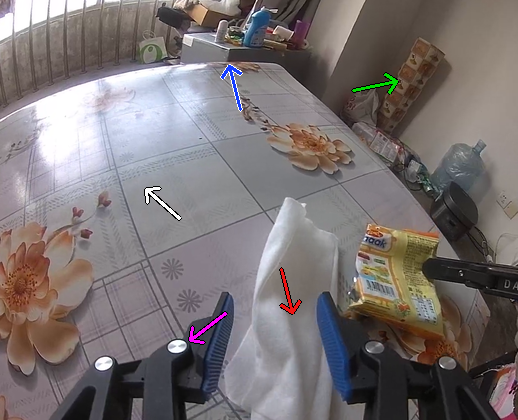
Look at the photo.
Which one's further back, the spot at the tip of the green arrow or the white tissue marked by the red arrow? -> spot at the tip of the green arrow
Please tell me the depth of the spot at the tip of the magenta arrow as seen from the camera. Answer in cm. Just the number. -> 7.8
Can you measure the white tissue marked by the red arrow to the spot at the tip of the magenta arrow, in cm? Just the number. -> 7.3
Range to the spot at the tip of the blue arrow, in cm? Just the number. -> 37.9
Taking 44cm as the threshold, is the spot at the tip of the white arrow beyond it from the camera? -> No
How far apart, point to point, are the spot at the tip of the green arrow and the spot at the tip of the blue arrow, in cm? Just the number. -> 134.8
